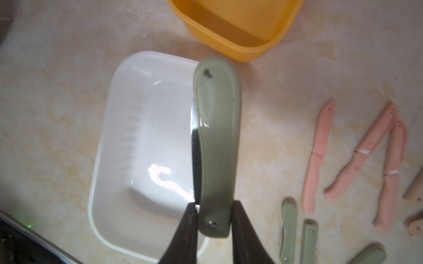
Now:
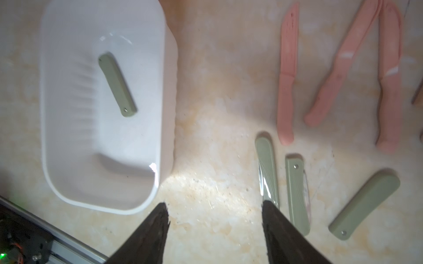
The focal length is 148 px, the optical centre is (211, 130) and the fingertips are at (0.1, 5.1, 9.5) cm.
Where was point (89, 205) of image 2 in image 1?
[123, 250]
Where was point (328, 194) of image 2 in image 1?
[332, 256]
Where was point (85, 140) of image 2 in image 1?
[122, 175]
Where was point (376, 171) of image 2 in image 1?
[370, 243]
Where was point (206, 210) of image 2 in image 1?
[227, 256]
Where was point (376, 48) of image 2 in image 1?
[385, 151]
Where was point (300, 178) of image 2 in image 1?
[314, 241]
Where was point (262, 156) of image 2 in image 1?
[286, 218]
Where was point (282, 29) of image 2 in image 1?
[319, 118]
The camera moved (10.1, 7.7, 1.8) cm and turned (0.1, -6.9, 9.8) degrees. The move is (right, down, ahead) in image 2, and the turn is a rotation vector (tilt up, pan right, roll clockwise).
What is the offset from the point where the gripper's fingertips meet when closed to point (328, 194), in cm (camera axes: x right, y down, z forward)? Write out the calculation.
Same point in image 1: (332, 256)
Lens distortion: small
Corrected for the turn = (332, 256) rotated by (-0.1, 6.9, -9.8) degrees = (389, 246)
Parallax in x = 389 - 328 = 61 px
Pixels from centre = 389 - 211 = 178 px
Depth = (focal length · move right - pixels from centre · move ahead) / parallax = (148 · 10.1 - 178 · 1.8) / 61 = (1494.8 - 320.4) / 61 = 1174.4 / 61 = 19.3 cm
Right of the camera ≈ 15.2 cm
Down from the camera ≈ 7.8 cm
Offset = (right, down, depth) - fingertips = (15.2, 7.8, 19.3) - (0.1, 5.1, 9.5) = (15.1, 2.7, 9.8) cm
Would closing now pinch that exact spot? no
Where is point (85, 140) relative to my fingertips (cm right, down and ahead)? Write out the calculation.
Same point in image 1: (122, 175)
Lens distortion: small
Corrected for the turn = (122, 175) rotated by (-0.1, 6.9, -9.8) degrees = (153, 185)
Parallax in x = 153 - 85 = 68 px
Pixels from centre = 153 - 211 = -58 px
Depth = (focal length · move right - pixels from centre · move ahead) / parallax = (148 · 10.1 - (-58) · 1.8) / 68 = (1494.8 - (-104.4)) / 68 = 1599.2 / 68 = 23.5 cm
Right of the camera ≈ -20.2 cm
Down from the camera ≈ 1.4 cm
Offset = (right, down, depth) - fingertips = (-20.2, 1.4, 23.5) - (0.1, 5.1, 9.5) = (-20.3, -3.7, 14.0) cm
Would closing now pinch that exact spot? no
